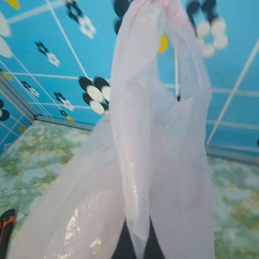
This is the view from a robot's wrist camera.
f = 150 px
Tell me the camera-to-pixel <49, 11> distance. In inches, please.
12.3 inches.
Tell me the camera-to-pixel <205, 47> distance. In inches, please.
9.4 inches.
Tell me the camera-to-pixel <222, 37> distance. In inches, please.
8.6 inches.
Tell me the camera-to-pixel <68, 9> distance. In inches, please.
11.5 inches.
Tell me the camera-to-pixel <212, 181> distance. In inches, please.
12.9 inches.
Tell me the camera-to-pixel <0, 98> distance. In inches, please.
24.7 inches.
